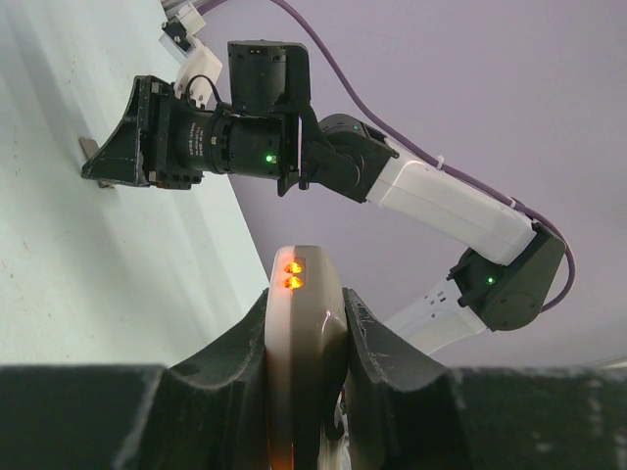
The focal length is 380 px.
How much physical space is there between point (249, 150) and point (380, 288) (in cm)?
55.5

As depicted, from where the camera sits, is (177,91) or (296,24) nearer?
(177,91)

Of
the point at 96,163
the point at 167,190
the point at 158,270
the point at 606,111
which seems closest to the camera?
the point at 96,163

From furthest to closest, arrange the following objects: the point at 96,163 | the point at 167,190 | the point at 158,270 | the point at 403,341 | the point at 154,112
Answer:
the point at 167,190, the point at 158,270, the point at 96,163, the point at 154,112, the point at 403,341

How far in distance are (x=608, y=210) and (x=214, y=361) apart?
88.2 cm

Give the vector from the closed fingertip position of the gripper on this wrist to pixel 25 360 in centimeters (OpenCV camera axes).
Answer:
(-20.4, 6.9, 11.8)

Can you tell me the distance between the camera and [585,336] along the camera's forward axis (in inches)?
30.23

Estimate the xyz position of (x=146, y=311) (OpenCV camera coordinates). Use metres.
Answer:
(-0.181, 0.079, 0.405)

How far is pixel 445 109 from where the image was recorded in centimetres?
76.3

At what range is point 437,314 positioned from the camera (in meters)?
0.450

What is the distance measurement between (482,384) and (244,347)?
6.4cm

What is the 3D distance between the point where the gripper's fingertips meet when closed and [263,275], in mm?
638

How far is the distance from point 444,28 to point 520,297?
58.7 cm

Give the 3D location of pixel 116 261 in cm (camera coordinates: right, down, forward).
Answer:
(-20.4, 2.4, 38.7)

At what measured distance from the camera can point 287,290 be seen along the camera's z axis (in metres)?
0.101

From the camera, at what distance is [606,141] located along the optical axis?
0.720 meters

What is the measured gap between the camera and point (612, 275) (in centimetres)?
74.5

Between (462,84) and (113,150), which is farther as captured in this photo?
(462,84)

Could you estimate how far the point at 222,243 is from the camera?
2.122 ft

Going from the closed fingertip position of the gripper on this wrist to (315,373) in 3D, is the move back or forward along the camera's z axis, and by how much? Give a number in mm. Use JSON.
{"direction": "back", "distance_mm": 60}

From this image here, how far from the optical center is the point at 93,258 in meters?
0.360

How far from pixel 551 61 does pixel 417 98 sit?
25.3cm

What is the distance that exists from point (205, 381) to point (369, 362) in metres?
0.032

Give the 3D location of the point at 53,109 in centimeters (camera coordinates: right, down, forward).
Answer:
(-26.2, -12.8, 37.7)

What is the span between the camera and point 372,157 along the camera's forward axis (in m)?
0.346

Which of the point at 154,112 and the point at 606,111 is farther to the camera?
the point at 606,111

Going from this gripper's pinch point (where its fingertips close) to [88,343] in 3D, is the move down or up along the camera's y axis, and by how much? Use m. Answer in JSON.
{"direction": "down", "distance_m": 0.072}
